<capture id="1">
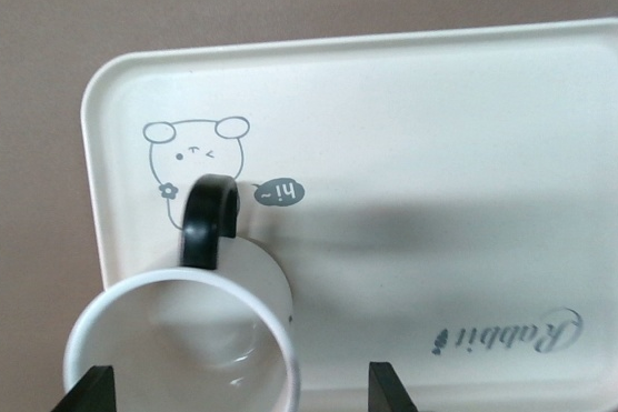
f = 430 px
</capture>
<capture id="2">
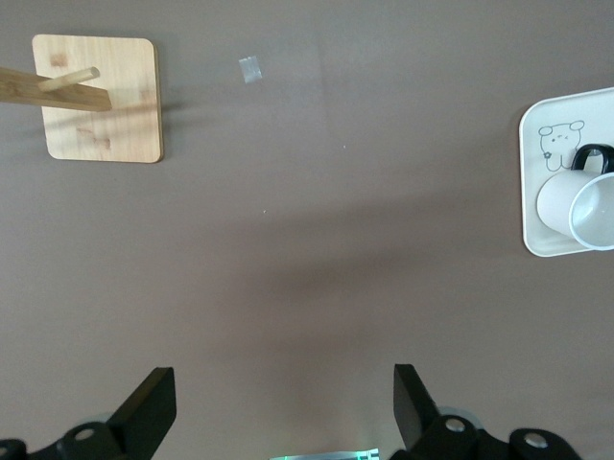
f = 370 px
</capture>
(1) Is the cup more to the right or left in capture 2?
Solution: right
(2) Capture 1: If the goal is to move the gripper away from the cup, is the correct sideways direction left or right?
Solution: right
